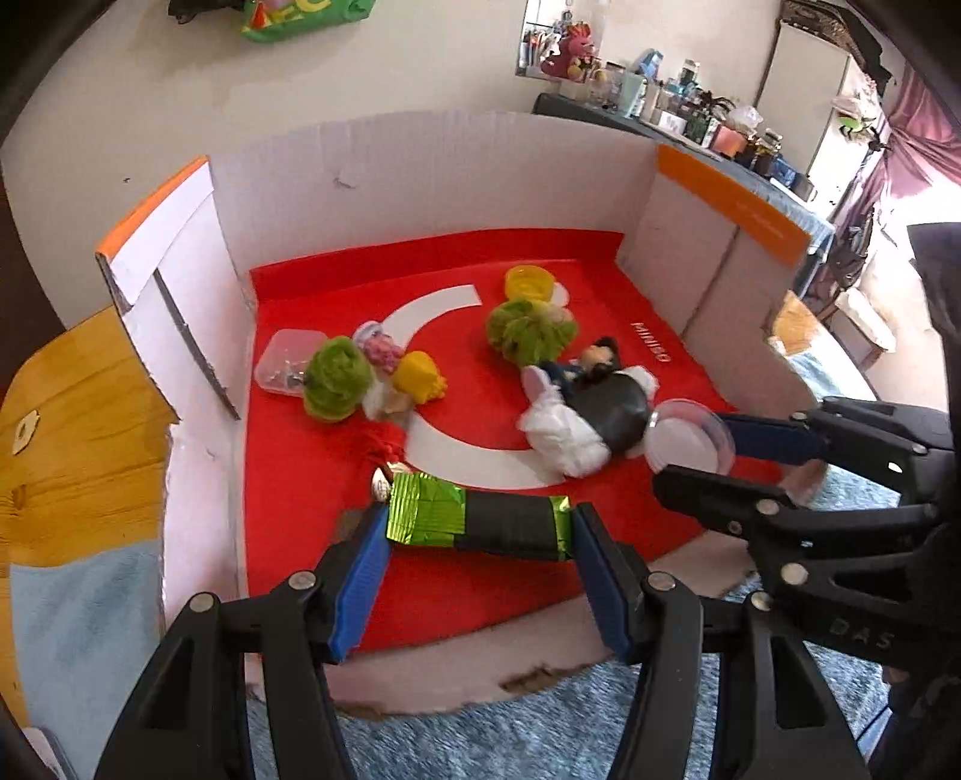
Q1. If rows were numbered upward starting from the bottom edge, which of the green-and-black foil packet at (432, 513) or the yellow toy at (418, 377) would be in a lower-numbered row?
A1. The green-and-black foil packet.

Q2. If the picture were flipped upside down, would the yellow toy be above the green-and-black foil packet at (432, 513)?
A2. No.

